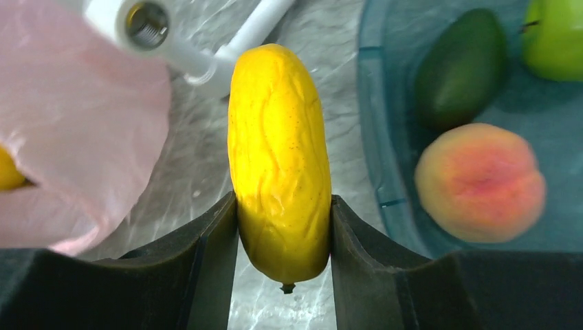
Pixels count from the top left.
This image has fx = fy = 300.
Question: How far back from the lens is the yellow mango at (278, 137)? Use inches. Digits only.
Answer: 5.0

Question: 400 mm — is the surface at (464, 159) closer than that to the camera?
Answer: yes

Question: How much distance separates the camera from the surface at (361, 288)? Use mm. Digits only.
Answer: 71

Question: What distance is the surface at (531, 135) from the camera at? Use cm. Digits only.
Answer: 23.2

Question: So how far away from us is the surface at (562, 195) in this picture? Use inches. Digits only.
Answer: 8.7

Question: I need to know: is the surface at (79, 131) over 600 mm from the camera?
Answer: no

